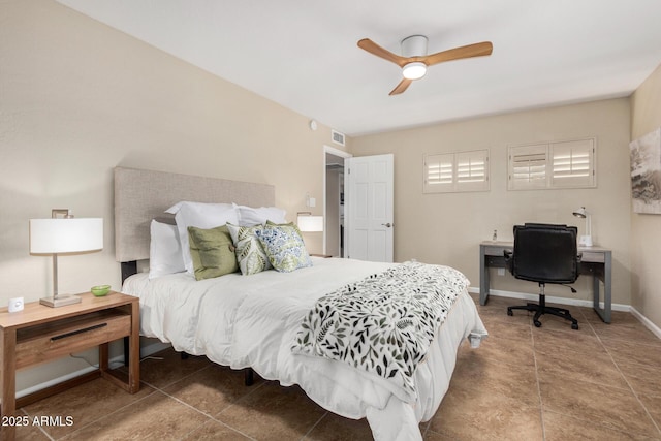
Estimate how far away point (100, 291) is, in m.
2.02
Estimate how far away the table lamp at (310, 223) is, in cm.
394.7
